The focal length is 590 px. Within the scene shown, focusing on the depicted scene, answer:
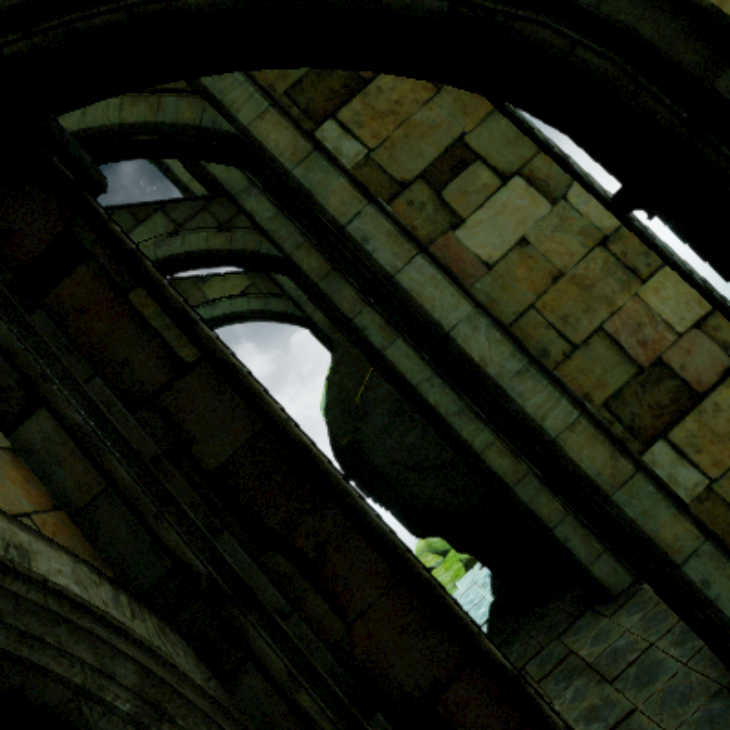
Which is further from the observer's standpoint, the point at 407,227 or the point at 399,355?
the point at 399,355

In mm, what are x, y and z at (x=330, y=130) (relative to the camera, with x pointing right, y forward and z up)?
(-472, 7427, 2885)

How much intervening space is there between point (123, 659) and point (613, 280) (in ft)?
21.6

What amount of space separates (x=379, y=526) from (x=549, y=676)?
29.1 ft

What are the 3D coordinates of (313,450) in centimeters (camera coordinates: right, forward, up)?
(-25, 271, -41)

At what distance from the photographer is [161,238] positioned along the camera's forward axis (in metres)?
11.7

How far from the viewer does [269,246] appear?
38.2ft

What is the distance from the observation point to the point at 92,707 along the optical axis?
73.4 inches

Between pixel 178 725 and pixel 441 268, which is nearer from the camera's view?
pixel 178 725

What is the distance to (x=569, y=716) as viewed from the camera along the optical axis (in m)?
8.35

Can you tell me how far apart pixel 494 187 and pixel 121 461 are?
596 centimetres

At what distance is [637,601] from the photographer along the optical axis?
387 inches

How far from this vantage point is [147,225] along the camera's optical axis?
38.5ft

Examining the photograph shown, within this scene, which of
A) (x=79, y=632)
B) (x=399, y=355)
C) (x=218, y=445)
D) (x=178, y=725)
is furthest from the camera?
(x=399, y=355)

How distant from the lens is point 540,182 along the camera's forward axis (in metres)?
7.30

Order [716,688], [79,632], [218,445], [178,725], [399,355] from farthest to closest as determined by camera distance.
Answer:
[399,355] → [716,688] → [218,445] → [178,725] → [79,632]

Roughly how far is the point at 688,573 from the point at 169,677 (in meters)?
6.03

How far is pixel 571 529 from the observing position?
10583mm

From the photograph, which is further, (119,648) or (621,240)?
(621,240)

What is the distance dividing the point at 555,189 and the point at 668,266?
155 cm

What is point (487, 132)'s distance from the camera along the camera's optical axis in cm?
742

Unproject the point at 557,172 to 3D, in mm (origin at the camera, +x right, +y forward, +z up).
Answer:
(2220, 7325, 2249)

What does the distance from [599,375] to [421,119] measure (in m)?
3.72
